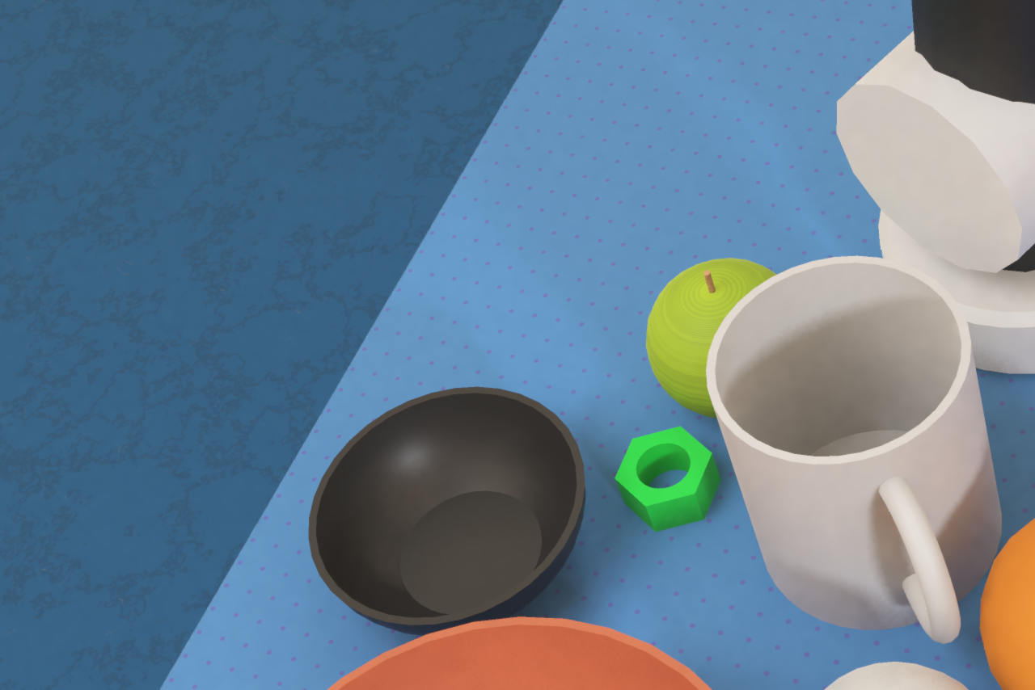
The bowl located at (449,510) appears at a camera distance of 82.8 centimetres.
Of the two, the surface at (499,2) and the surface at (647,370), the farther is the surface at (499,2).
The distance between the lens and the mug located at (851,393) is 78.1 centimetres.
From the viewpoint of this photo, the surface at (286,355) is 197.5 centimetres away.
